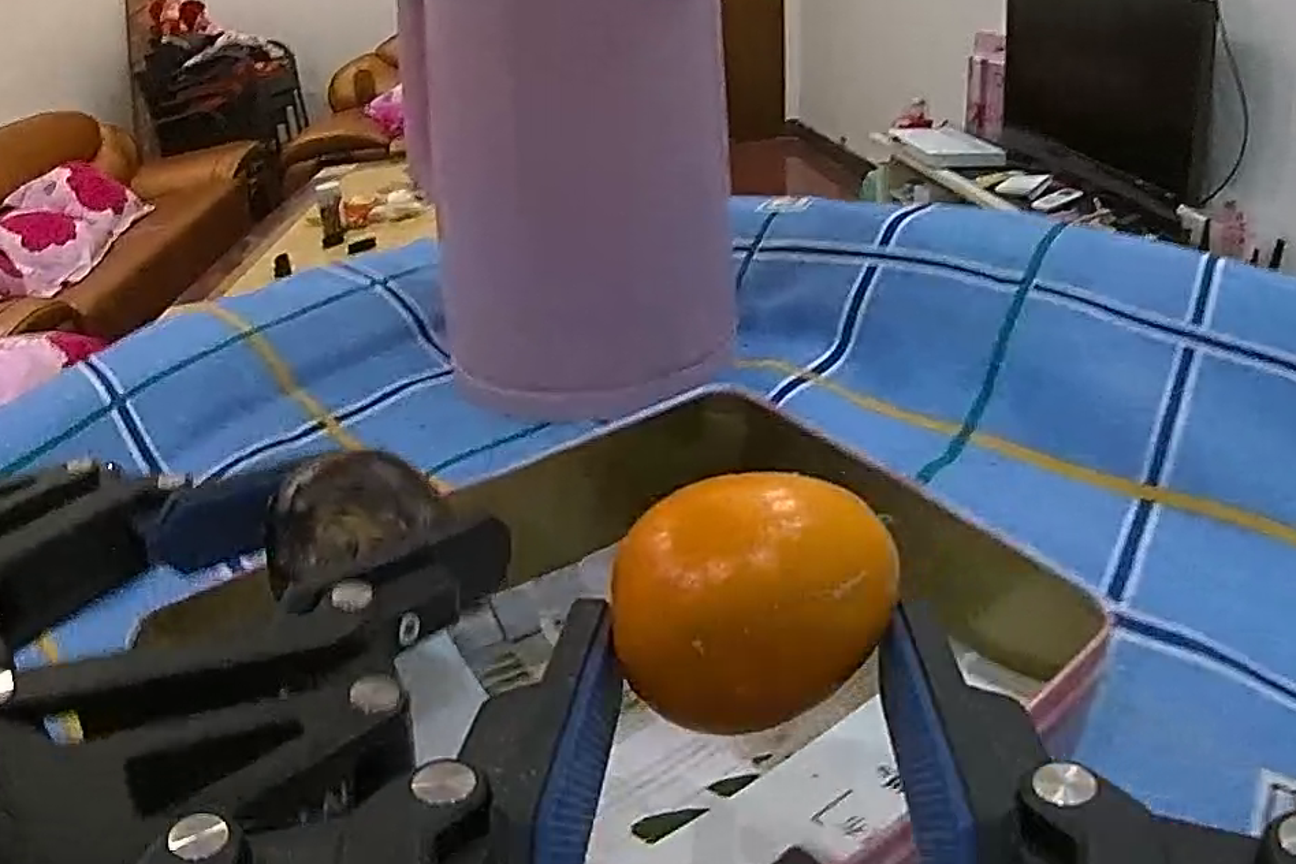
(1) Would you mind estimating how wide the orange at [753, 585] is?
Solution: 0.037 m
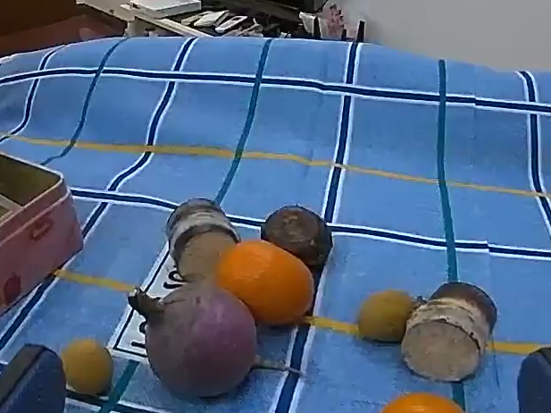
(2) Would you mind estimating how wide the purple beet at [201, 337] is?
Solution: 0.048 m
